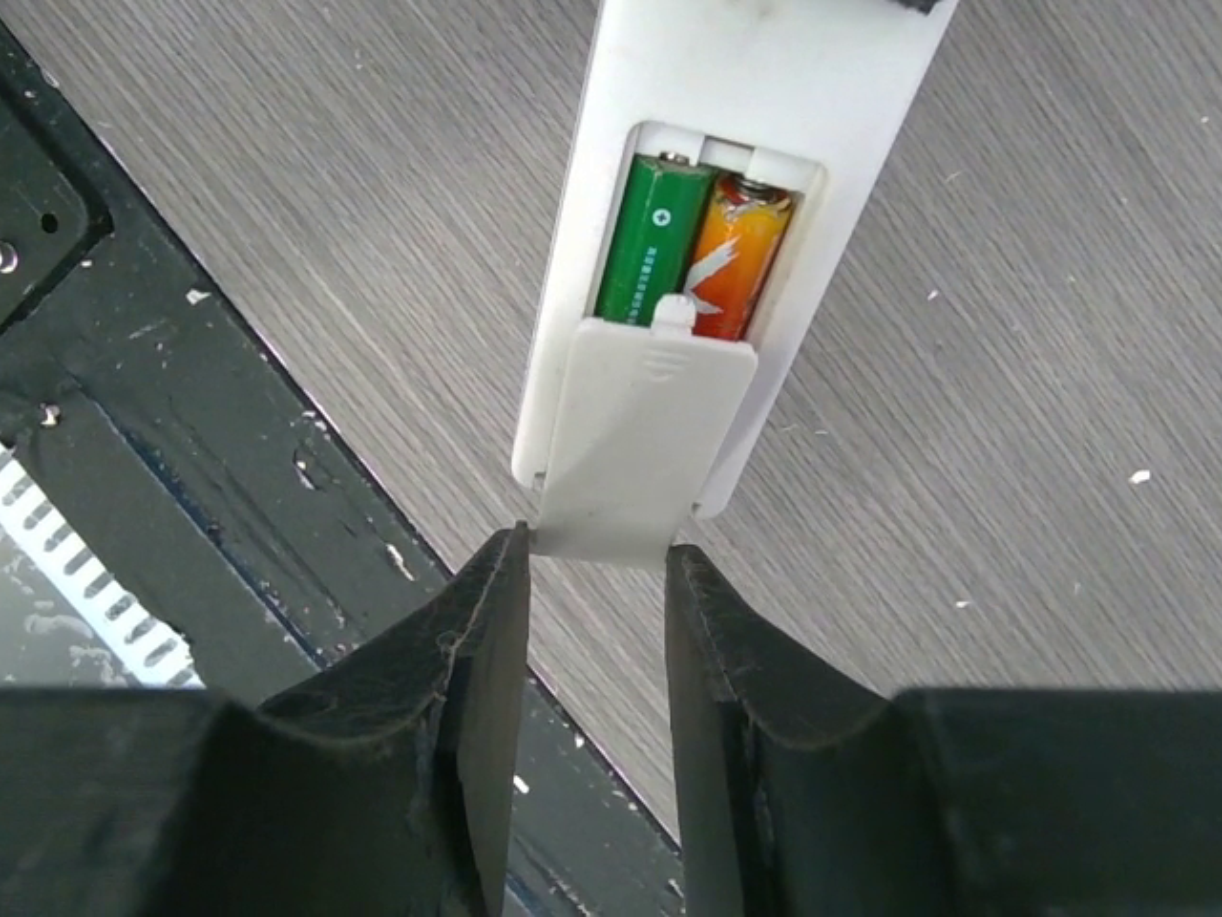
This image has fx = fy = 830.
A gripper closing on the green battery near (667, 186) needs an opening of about 0.4 in.
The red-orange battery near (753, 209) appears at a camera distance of 4.0 in.
